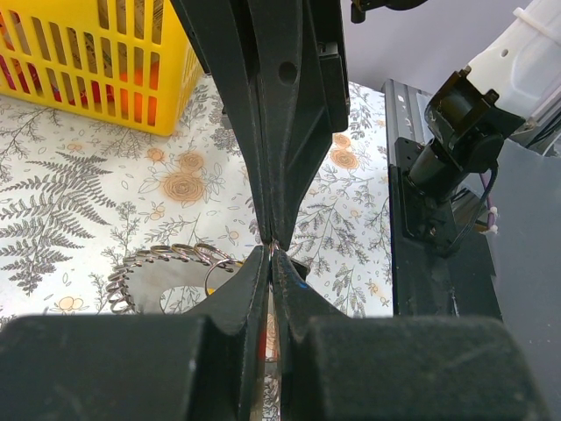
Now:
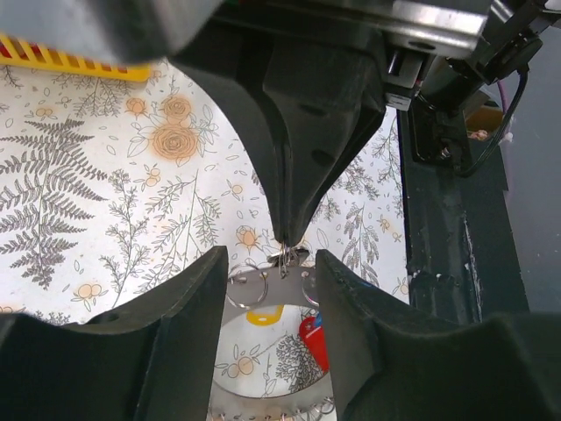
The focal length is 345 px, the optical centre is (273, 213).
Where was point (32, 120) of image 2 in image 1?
[62, 152]
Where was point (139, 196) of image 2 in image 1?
[141, 227]
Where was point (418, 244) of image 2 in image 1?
[406, 312]
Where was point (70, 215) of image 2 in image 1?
[72, 232]
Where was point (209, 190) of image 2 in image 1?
[207, 232]
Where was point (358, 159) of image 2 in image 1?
[350, 226]
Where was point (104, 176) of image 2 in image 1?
[113, 205]
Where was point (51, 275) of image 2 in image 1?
[37, 283]
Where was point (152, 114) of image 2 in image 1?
[169, 163]
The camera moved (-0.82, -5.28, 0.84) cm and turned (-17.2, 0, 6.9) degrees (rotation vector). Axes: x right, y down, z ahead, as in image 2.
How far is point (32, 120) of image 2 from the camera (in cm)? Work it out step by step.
Same point in image 1: (62, 152)
Lens distortion: small
Corrected for the turn = (62, 152) rotated by (17.2, 0, -6.9) degrees = (29, 66)
Parallax in y = 66 - 120 = -54 px
Pixels from centre = 66 - 213 = -147 px
Depth = (focal length * move down - pixels from centre * move ahead) / parallax = (345 * (-5.28) - (-147) * 0.84) / (-54) = (-1821.6 - (-123.48)) / (-54) = -1698.12 / (-54) = 31.4 cm
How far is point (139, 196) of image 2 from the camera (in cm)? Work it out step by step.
Same point in image 1: (141, 227)
Lens distortion: small
Corrected for the turn = (141, 227) rotated by (17.2, 0, -6.9) degrees = (134, 138)
Parallax in y = 138 - 196 = -58 px
Pixels from centre = 138 - 213 = -75 px
Depth = (focal length * move down - pixels from centre * move ahead) / parallax = (345 * (-5.28) - (-75) * 0.84) / (-58) = (-1821.6 - (-63)) / (-58) = -1758.6 / (-58) = 30.3 cm
